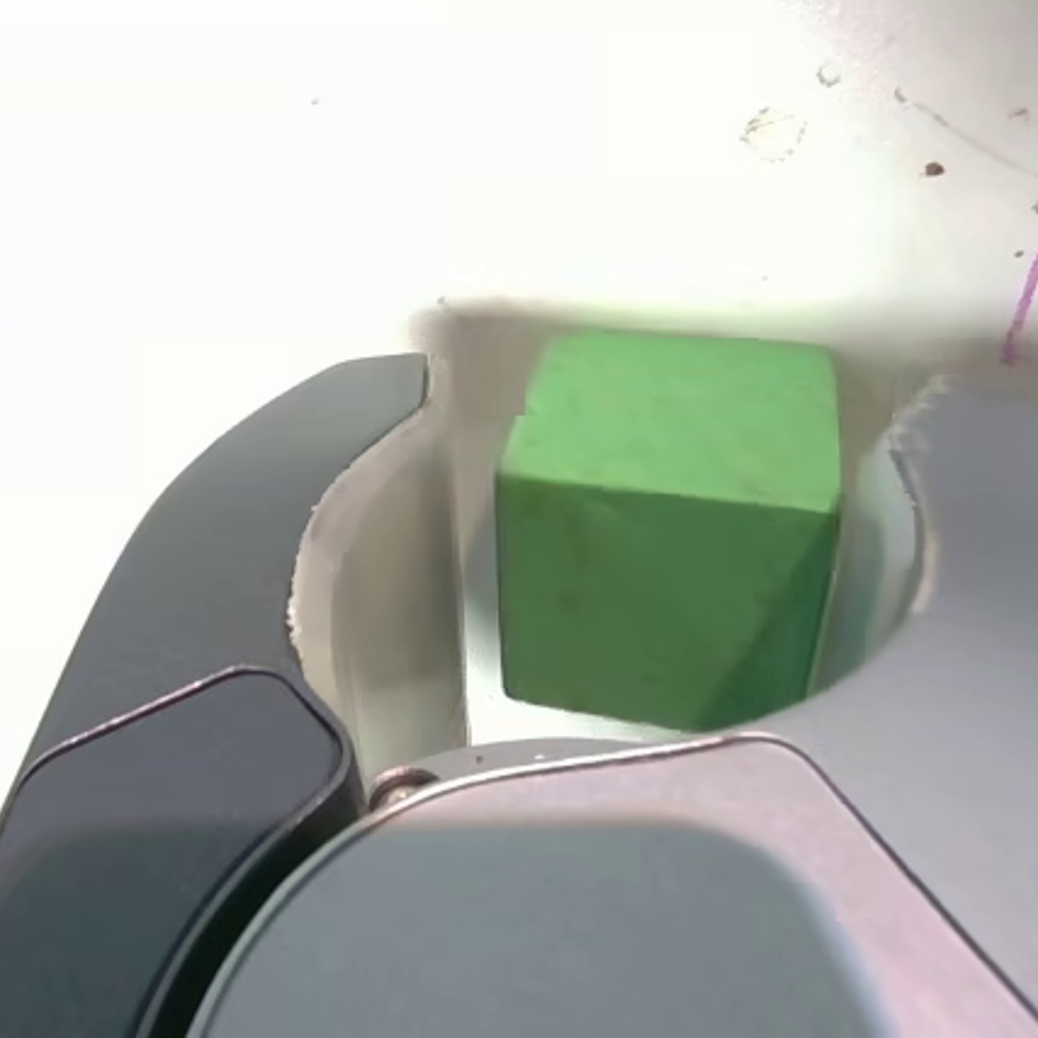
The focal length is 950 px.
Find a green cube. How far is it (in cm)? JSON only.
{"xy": [672, 465], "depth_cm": 10.9}
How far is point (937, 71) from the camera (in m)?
0.109
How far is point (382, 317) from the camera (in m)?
0.152
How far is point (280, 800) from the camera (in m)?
0.065
